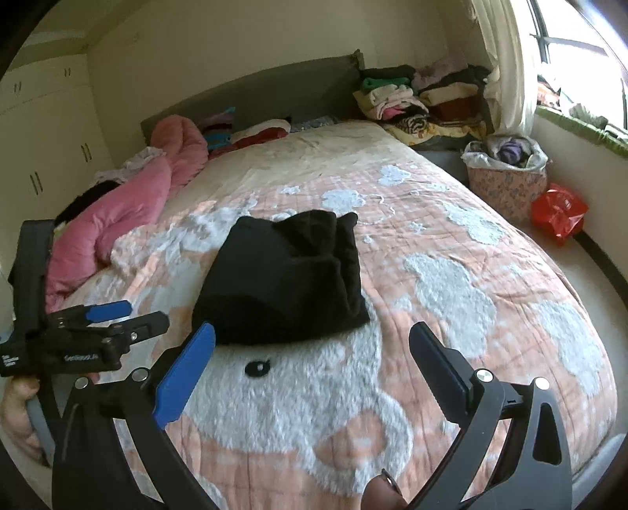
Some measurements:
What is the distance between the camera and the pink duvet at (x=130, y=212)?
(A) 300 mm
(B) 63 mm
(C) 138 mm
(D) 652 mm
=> (D) 652 mm
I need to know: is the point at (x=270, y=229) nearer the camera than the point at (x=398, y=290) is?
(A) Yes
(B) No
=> (B) No
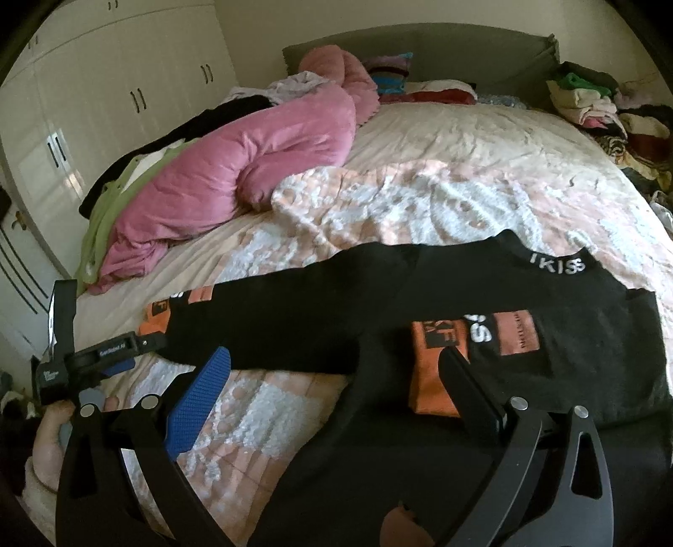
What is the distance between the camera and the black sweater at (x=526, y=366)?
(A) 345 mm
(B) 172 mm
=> (B) 172 mm
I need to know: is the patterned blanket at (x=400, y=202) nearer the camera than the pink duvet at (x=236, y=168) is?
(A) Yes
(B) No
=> (A) Yes
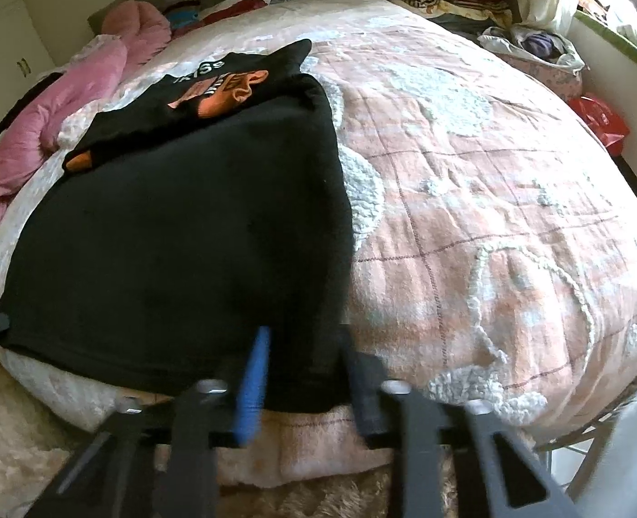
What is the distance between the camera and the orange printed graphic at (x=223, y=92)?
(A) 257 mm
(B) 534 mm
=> (A) 257 mm
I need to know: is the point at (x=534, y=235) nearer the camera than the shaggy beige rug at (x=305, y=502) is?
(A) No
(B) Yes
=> (A) No
